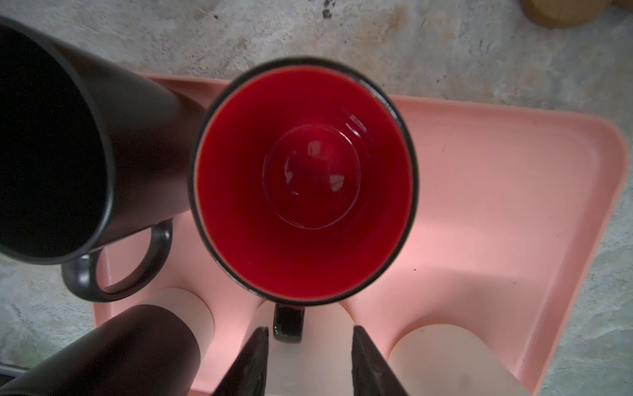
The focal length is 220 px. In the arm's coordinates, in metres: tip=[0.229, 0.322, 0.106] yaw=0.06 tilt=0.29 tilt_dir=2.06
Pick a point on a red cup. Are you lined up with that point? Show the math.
Red cup: at (304, 178)
Spot straight below the gripper: (305, 318)
Gap right in the image ≈ -0.007 m
Gap up in the image ≈ 0.061 m
Image right, in the arm's axes = (cos(yaw), sin(yaw)) = (cos(0.06), sin(0.06)) = (0.998, 0.060)
Image up, in the arm's axes = (-sin(yaw), cos(yaw)) = (-0.060, 0.998)
Move = gap right × image right + gap up × image up = -0.007 × (0.998, 0.060) + 0.061 × (-0.060, 0.998) = (-0.011, 0.060) m
Target = tip + move = (0.229, 0.322) + (-0.011, 0.060) = (0.218, 0.382) m
Length of the move = √((-0.011)² + 0.060²) = 0.061 m
Lined up (within 0.02 m)? 0.061 ≥ 0.02, so no
